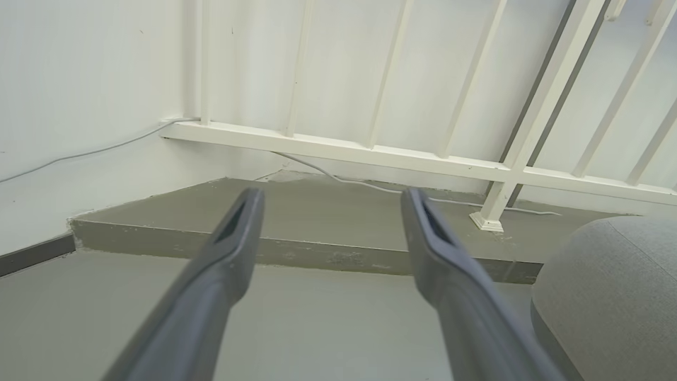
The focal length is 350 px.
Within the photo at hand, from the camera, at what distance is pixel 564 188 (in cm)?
93.3

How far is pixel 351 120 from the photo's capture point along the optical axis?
104.0 cm

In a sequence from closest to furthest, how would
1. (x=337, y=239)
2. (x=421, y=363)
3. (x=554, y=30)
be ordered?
(x=421, y=363) → (x=337, y=239) → (x=554, y=30)

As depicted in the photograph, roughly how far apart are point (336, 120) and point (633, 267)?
2.463ft

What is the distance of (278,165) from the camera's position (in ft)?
3.357

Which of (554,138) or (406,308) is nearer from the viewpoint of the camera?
(406,308)

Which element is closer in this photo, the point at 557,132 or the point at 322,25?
the point at 322,25

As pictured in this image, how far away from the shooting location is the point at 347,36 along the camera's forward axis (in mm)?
916

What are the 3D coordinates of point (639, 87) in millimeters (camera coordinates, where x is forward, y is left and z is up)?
(935, -813, 278)

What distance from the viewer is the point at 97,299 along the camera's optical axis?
60.4 centimetres

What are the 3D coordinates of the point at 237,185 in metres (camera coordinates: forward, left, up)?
(0.905, 0.270, 0.014)

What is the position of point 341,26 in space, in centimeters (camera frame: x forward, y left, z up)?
(89.9, -0.7, 43.2)

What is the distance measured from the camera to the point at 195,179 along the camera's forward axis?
85.3cm

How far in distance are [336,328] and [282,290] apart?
13.6cm

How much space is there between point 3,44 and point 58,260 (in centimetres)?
41.5

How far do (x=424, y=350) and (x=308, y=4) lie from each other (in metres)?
0.692

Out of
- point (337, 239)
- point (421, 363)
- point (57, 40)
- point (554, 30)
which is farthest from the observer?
point (554, 30)

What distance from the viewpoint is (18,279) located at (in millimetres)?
594

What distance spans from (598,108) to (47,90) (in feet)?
4.333

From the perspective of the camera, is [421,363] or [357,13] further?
[357,13]

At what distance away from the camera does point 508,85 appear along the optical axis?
1.045 metres

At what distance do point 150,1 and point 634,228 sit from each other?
911 mm

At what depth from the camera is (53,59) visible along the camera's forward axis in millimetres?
508
